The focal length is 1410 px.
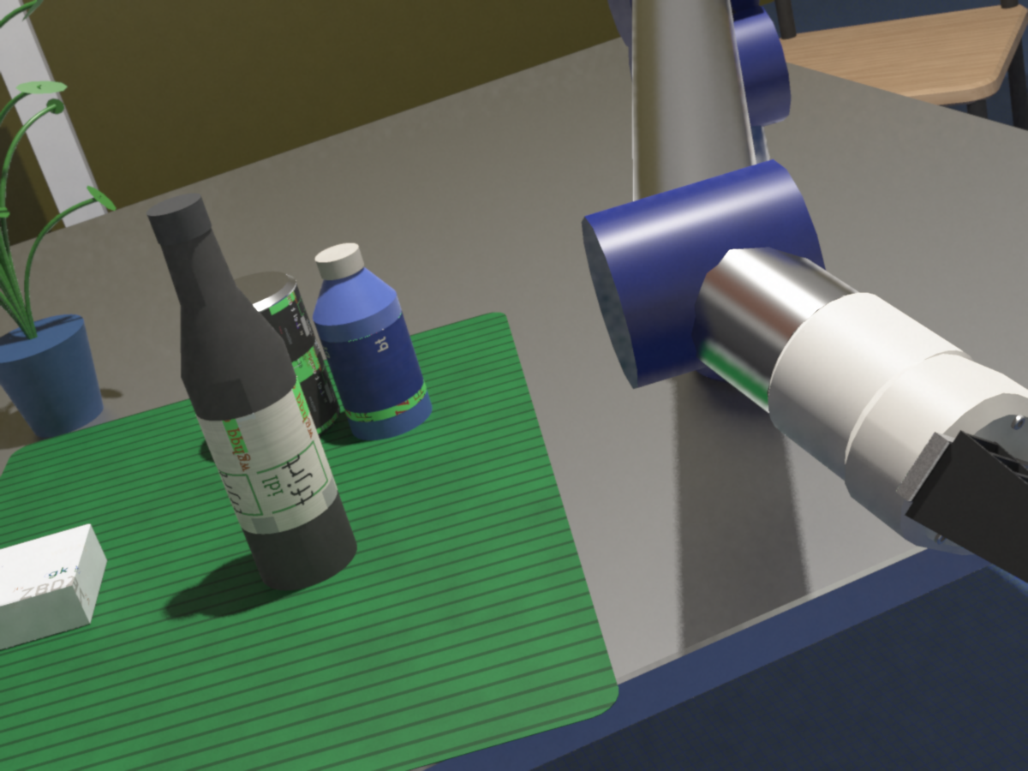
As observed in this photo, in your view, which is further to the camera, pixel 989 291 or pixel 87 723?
pixel 989 291

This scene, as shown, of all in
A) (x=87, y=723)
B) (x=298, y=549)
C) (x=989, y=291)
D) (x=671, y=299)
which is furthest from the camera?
(x=989, y=291)

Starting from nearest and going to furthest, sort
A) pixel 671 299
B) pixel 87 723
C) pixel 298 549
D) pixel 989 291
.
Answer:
pixel 671 299 < pixel 87 723 < pixel 298 549 < pixel 989 291

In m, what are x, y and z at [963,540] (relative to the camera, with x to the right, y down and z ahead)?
(0.131, 0.045, 0.413)

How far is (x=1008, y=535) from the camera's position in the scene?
0.41 m

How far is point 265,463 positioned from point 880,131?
2.363ft

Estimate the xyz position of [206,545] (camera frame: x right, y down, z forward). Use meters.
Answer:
(-0.195, 0.101, 0.897)

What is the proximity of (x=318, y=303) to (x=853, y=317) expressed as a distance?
20.45 inches

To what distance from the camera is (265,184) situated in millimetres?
1635

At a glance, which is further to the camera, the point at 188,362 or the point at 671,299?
the point at 188,362

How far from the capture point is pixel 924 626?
5.682 ft

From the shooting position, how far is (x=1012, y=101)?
2427 millimetres

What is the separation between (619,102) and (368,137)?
326 millimetres

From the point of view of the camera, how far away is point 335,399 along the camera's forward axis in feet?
3.31

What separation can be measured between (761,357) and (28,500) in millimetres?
687

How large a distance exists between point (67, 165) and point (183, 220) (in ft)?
7.79

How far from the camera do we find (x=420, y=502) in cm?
87.6

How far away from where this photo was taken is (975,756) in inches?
59.93

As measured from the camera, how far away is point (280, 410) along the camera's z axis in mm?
780

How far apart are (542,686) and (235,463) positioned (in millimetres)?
223

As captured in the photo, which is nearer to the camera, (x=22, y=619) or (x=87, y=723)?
(x=87, y=723)

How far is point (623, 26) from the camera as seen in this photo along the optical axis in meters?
0.86

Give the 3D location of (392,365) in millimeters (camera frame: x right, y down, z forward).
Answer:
(-81, -14, 948)
